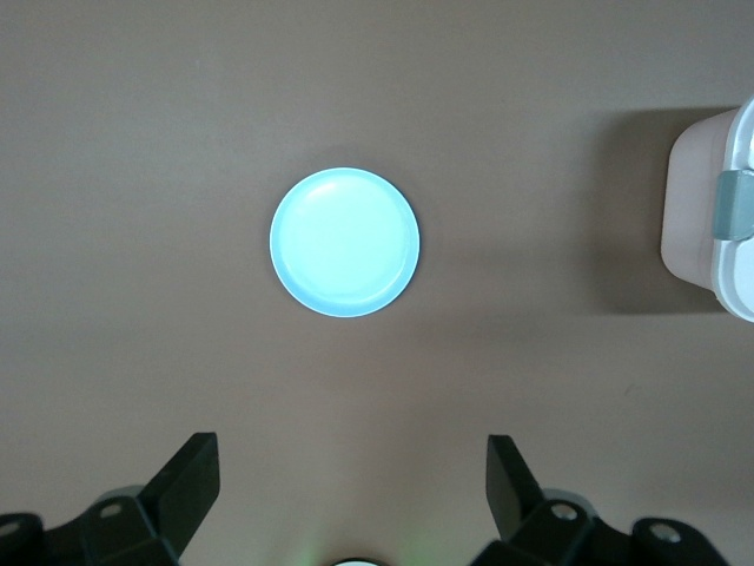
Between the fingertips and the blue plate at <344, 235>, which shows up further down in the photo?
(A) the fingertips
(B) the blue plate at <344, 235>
(A)
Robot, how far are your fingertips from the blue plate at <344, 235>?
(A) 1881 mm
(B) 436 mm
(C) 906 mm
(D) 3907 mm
(B)
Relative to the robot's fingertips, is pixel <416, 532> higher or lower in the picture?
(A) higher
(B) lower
(B)
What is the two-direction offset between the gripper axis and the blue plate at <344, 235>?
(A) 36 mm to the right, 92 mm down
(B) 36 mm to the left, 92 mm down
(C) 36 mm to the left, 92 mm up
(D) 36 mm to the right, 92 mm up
(C)
